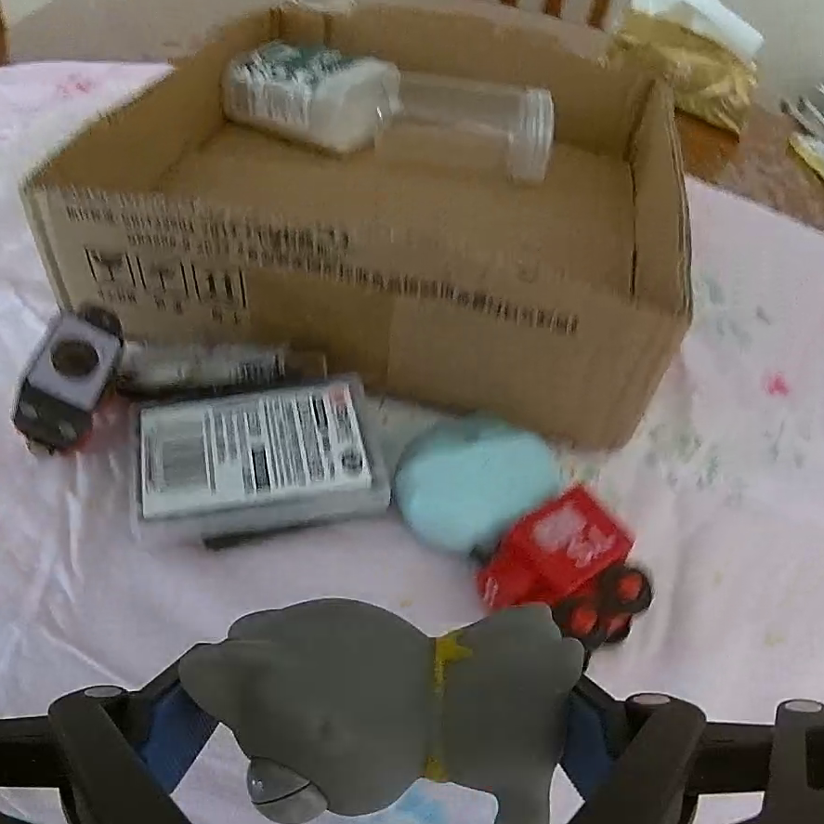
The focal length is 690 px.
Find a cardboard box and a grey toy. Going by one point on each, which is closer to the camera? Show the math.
Cardboard box: at (447, 281), depth ≈ 21.2 cm
Grey toy: at (344, 705), depth ≈ 10.8 cm
Comparison: 10.8 < 21.2
Answer: grey toy
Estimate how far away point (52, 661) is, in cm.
20.6
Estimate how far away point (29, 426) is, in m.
0.22
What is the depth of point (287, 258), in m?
0.22
